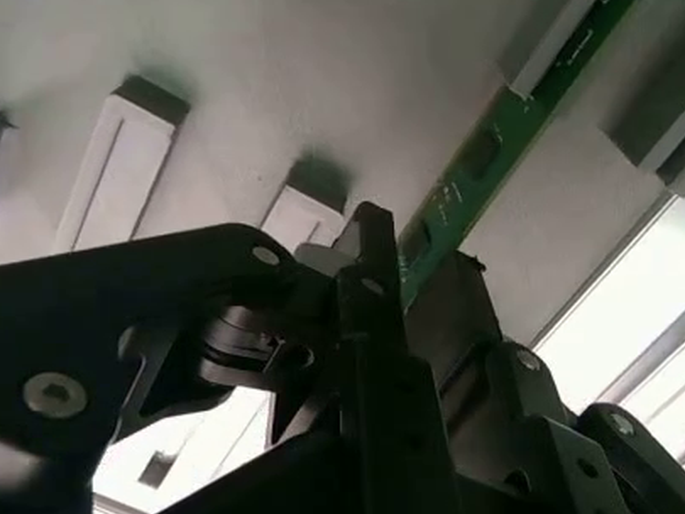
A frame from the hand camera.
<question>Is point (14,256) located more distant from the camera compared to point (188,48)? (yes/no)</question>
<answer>yes</answer>
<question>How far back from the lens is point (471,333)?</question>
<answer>12.9 cm</answer>
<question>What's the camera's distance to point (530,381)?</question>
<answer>11.8 cm</answer>
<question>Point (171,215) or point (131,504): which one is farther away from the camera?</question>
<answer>point (131,504)</answer>
